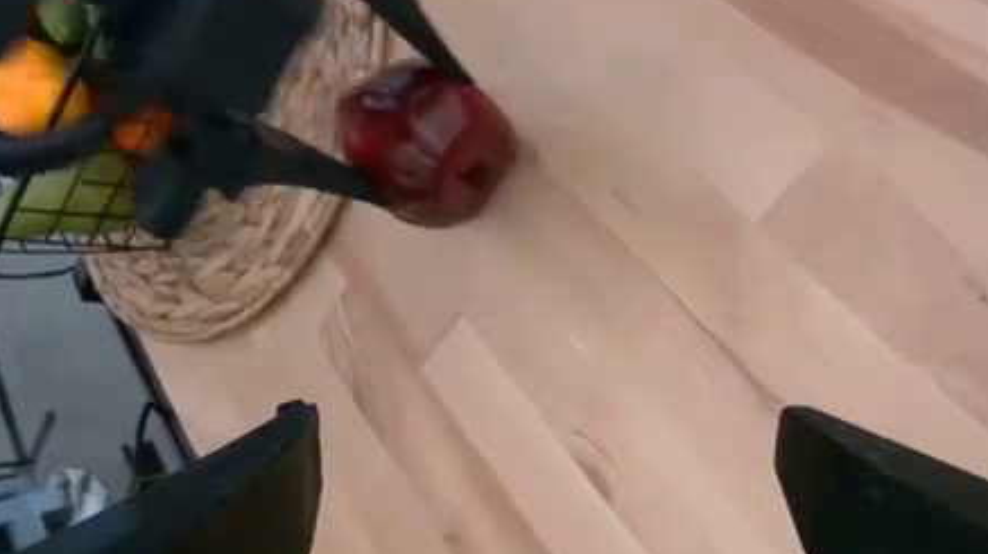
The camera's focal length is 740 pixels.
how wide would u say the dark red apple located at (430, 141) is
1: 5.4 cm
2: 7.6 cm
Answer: 2
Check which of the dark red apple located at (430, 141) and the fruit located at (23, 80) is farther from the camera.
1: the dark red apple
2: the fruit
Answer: 2
